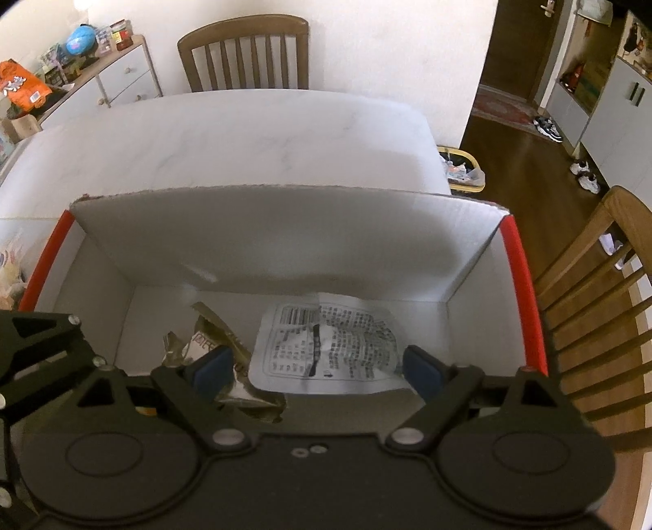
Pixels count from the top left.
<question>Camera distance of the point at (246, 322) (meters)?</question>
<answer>0.225 meters</answer>
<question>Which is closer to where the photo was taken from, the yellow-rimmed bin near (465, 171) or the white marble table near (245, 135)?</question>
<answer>the white marble table</answer>
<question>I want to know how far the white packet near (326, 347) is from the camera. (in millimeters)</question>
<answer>165 millimeters</answer>
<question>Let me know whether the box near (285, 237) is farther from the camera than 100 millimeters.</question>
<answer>yes</answer>
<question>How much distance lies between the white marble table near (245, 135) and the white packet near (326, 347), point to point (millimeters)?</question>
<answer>304 millimeters</answer>
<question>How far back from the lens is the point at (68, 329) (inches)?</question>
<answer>4.4 inches</answer>
